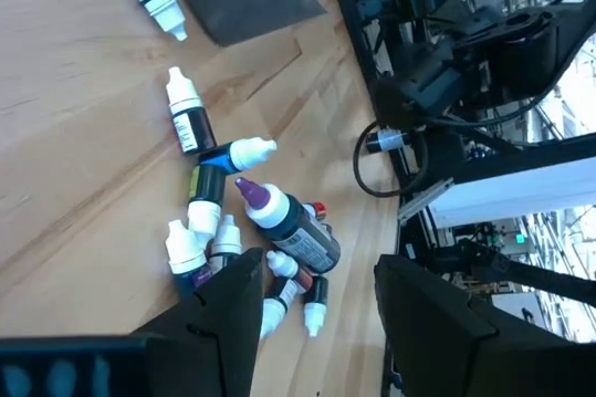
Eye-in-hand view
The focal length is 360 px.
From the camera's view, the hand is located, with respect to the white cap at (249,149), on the right.
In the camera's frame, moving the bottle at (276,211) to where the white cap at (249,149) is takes 12 mm left, 30 mm up and 28 mm back.
